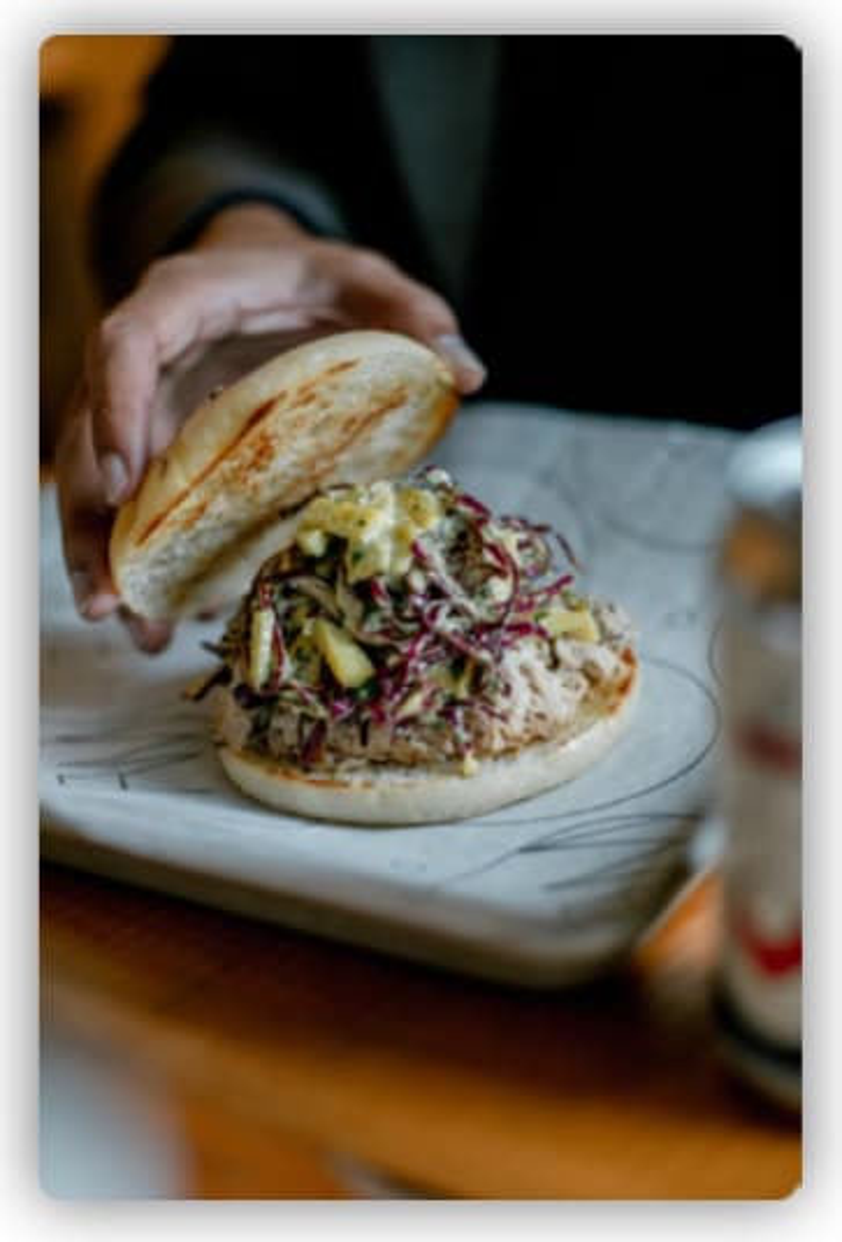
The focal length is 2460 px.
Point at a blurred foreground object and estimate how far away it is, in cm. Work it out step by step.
Position in the image: (764, 767)
Opposite edges: (764, 1092), (768, 428)
Size in the image = √((768 - 764)² + (1092 - 428)²) = 664 px
Physical size ≈ 12.5 cm
Distance from the camera = focal length × physical size / size in the image = 2460 × 12.5 / 664 = 46.3 cm
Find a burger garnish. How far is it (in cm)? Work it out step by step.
Position in the image: (414, 634)
Opposite edges: (214, 653), (618, 611)
Size in the image = √((618 - 214)² + (653 - 611)²) = 406 px
Physical size ≈ 10.3 cm
Distance from the camera = focal length × physical size / size in the image = 2460 × 10.3 / 406 = 62.4 cm
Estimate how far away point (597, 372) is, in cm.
83.6
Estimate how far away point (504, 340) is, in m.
0.856
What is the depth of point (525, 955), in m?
0.534
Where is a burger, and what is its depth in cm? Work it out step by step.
Position in the image: (372, 597)
Opposite edges: (200, 412), (548, 788)
Size in the image = √((548 - 200)² + (788 - 412)²) = 512 px
Physical size ≈ 13.1 cm
Distance from the camera = focal length × physical size / size in the image = 2460 × 13.1 / 512 = 62.9 cm
